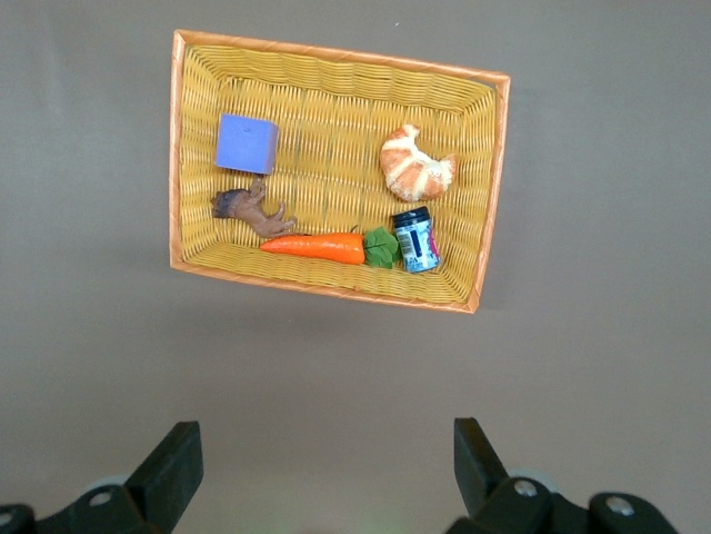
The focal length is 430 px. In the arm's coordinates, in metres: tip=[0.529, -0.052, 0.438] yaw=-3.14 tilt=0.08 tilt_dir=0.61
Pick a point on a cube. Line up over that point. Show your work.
Cube: pixel (246, 139)
Going straight down, the gripper lands at: (368, 263)
Error right in the image ≈ -0.145 m
Error up in the image ≈ 0.157 m
Image right, in the arm's axes = (cos(yaw), sin(yaw)) = (cos(-3.14), sin(-3.14)) = (-1.000, -0.002)
Image up, in the arm's axes = (-sin(yaw), cos(yaw)) = (0.002, -1.000)
Move = error right · image right + error up · image up = -0.145 · (-1.000, -0.002) + 0.157 · (0.002, -1.000) = (0.145, -0.157) m
New position = tip + move = (0.529, -0.052) + (0.145, -0.157) = (0.674, -0.209) m
Distance to move = √(0.145² + (-0.157)²) = 0.214 m
Lined up already (within 0.02 m)? 0.214 ≥ 0.02, so no
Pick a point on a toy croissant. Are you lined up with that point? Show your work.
Toy croissant: pixel (416, 177)
Going straight down, the gripper lands at: (368, 263)
Error right in the image ≈ 0.060 m
Error up in the image ≈ 0.110 m
Image right, in the arm's axes = (cos(yaw), sin(yaw)) = (cos(-3.14), sin(-3.14)) = (-1.000, -0.002)
Image up, in the arm's axes = (-sin(yaw), cos(yaw)) = (0.002, -1.000)
Move = error right · image right + error up · image up = 0.060 · (-1.000, -0.002) + 0.110 · (0.002, -1.000) = (-0.060, -0.110) m
New position = tip + move = (0.529, -0.052) + (-0.060, -0.110) = (0.469, -0.162) m
Distance to move = √((-0.060)² + (-0.110)²) = 0.125 m
Lined up (within 0.02 m)? 0.125 ≥ 0.02, so no
